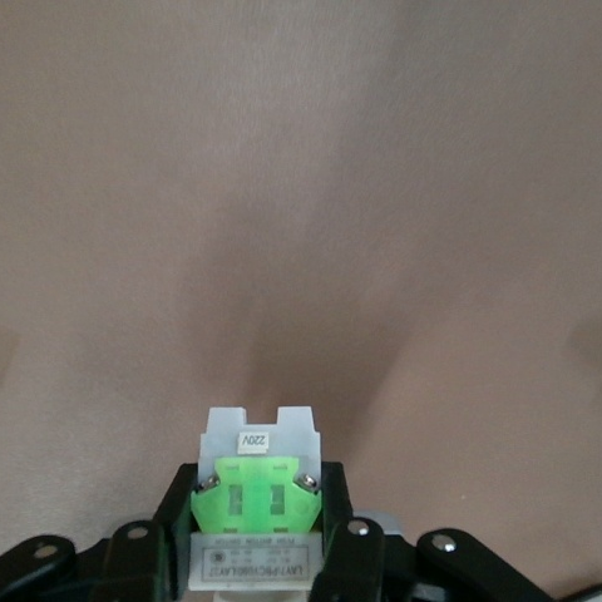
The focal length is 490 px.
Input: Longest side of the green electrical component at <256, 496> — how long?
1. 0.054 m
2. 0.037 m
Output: 2
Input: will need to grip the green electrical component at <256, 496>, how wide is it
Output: 0.020 m
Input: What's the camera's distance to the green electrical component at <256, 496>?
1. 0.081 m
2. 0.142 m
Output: 2
